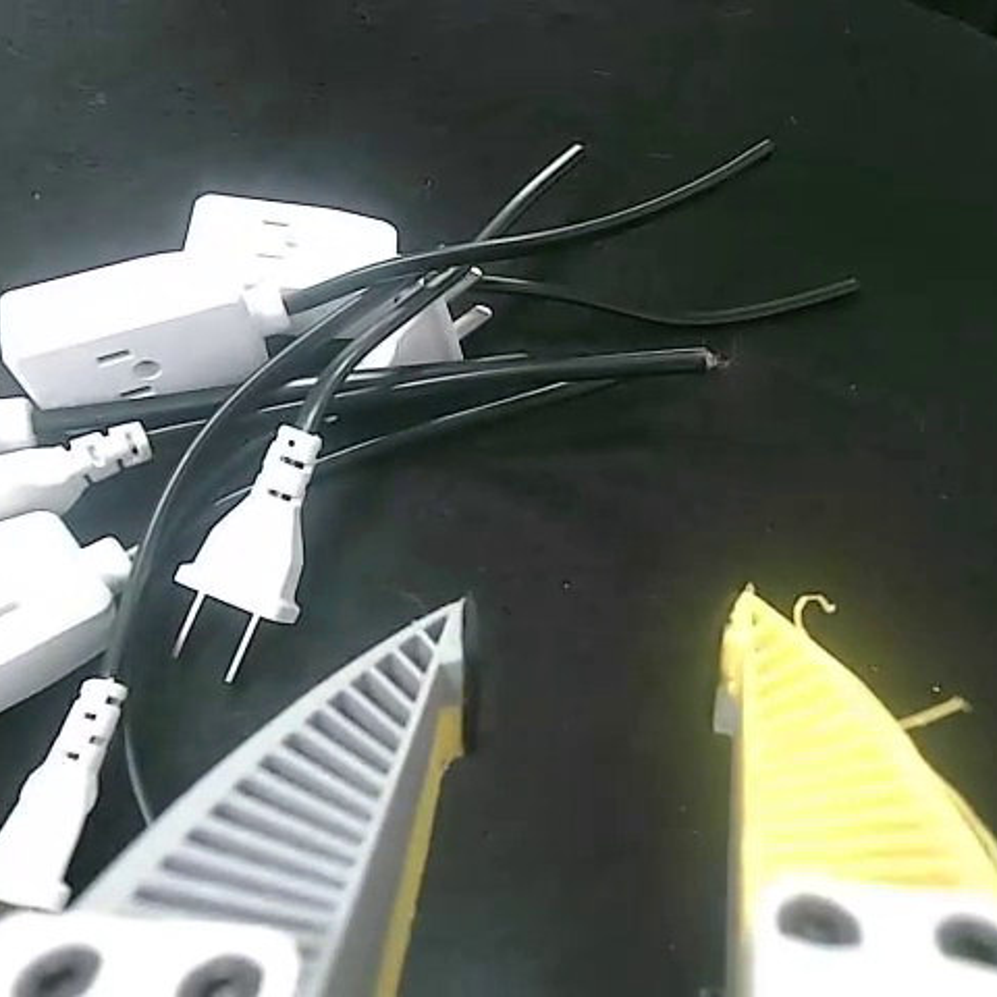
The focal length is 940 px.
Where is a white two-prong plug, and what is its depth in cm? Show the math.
Location: (250, 559)
Edges: (216, 523), (298, 583)
Size in the image = sqrt((298 - 216)^2 + (583 - 523)^2) = 102 px
Actual size: about 2.1 cm
Depth = focal length * actual size / size in the image = 940 * 2.1 / 102 = 19.4 cm
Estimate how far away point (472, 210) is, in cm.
28.2
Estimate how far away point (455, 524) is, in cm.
22.4
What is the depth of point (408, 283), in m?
0.22
